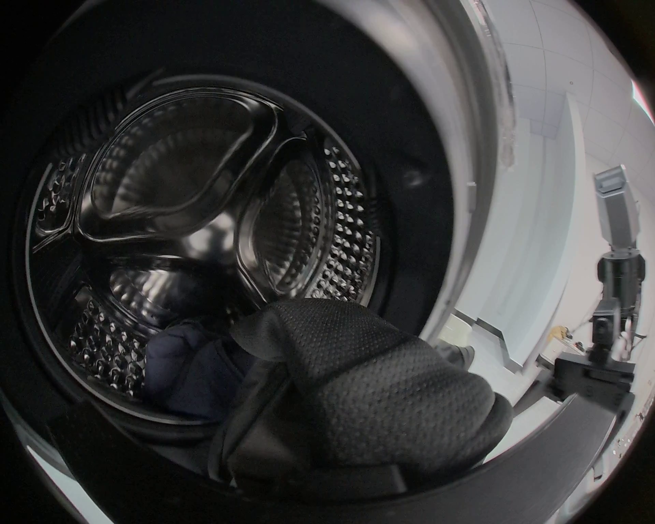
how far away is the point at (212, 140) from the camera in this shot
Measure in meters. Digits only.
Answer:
0.211
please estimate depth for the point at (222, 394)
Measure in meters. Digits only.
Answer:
0.162
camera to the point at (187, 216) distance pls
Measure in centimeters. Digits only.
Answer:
22.3
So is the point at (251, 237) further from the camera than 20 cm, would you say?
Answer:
Yes.
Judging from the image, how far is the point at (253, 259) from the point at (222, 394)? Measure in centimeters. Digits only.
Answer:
22.3
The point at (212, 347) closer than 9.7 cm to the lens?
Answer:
No.
